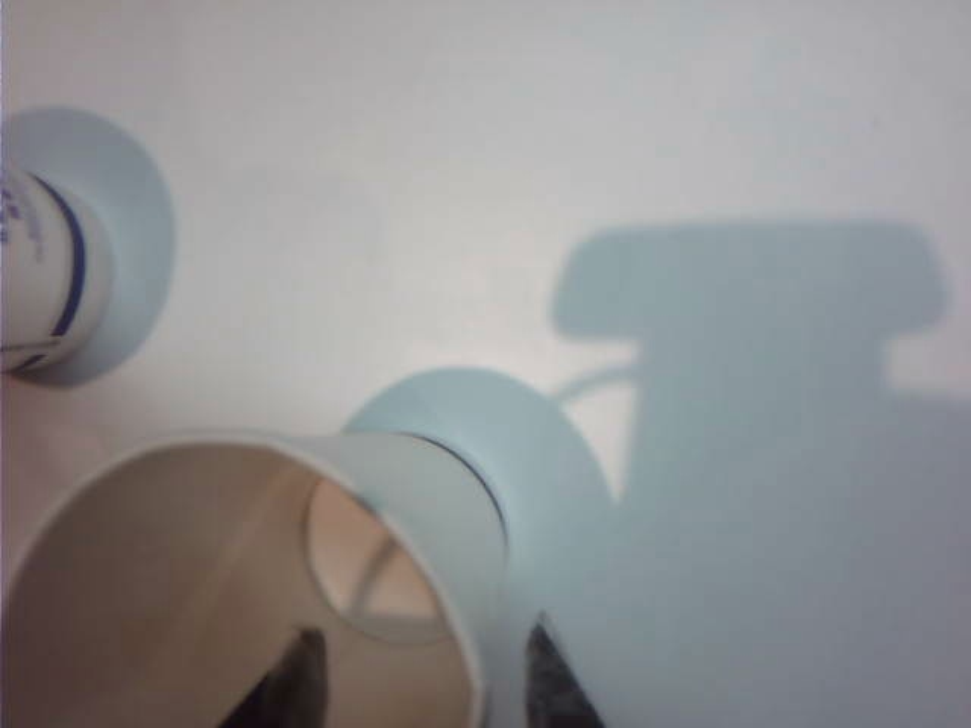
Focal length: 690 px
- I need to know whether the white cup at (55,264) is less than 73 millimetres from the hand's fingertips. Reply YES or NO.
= NO
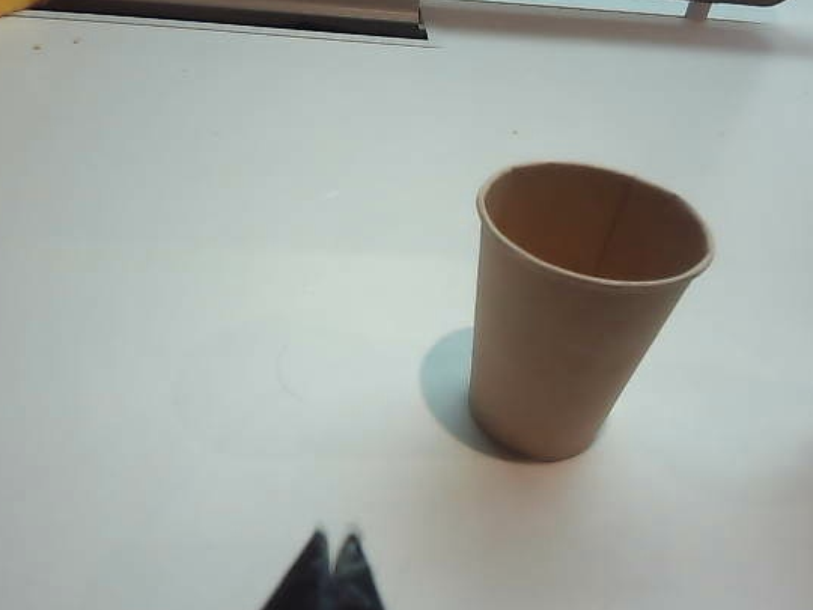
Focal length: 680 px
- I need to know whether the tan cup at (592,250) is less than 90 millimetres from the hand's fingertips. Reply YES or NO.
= NO
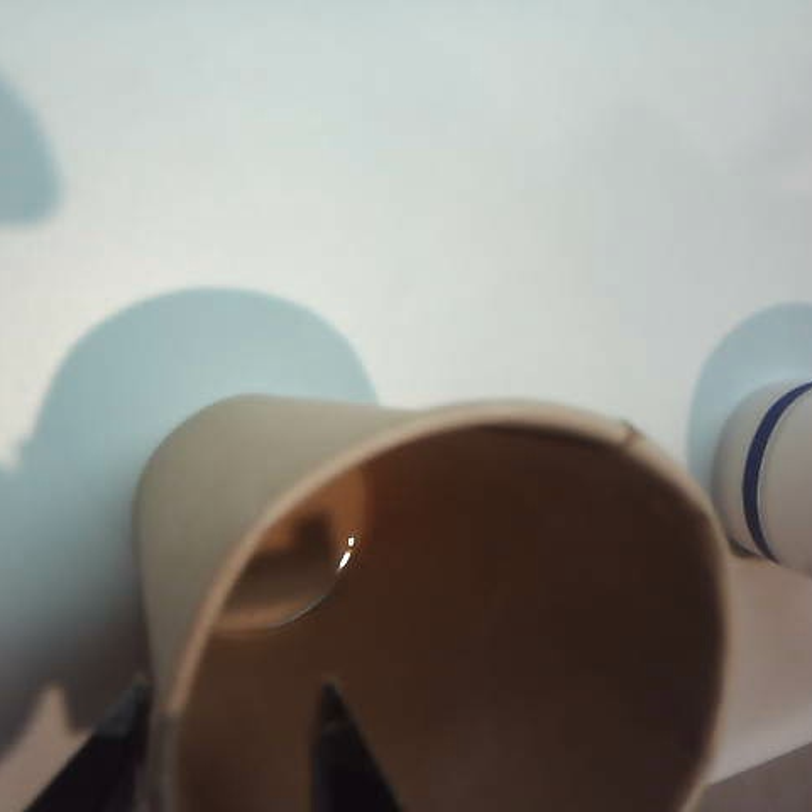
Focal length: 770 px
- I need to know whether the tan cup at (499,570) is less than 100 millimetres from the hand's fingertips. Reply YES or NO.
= YES
